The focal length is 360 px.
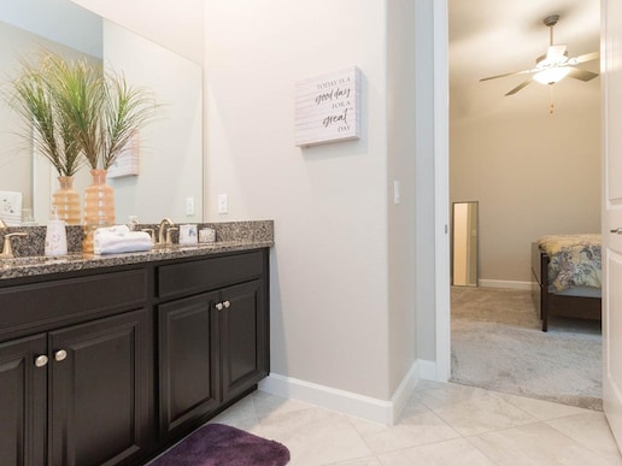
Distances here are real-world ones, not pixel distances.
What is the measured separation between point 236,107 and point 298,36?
1.72 ft

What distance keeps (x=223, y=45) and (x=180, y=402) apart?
200 cm

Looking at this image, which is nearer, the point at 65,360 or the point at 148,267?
the point at 65,360

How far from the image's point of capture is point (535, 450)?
5.08 feet

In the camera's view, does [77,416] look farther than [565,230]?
No

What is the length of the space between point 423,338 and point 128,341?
5.77 ft

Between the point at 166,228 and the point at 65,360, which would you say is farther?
the point at 166,228

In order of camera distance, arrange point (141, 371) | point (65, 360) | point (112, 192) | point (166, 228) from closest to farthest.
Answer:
1. point (65, 360)
2. point (141, 371)
3. point (112, 192)
4. point (166, 228)

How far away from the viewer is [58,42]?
5.03 feet

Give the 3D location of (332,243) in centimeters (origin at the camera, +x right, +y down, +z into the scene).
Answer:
(10, 6, 185)

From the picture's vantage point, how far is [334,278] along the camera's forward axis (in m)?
1.85

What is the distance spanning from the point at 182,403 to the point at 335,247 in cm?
100

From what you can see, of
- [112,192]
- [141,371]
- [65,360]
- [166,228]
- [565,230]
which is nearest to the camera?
[65,360]

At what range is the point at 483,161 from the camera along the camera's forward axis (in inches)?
217

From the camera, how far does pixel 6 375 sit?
3.00ft

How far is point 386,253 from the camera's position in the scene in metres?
1.73

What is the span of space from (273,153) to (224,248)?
2.11 feet

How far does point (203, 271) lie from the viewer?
159 centimetres

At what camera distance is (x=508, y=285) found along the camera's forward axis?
5344 millimetres

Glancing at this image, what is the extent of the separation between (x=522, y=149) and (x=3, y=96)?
19.0 feet

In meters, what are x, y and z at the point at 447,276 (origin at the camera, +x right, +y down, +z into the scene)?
(0.83, 0.27, 2.24)

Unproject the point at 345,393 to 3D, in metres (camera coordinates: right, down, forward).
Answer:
(0.17, 0.81, 1.82)

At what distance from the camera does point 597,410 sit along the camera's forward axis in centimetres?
191
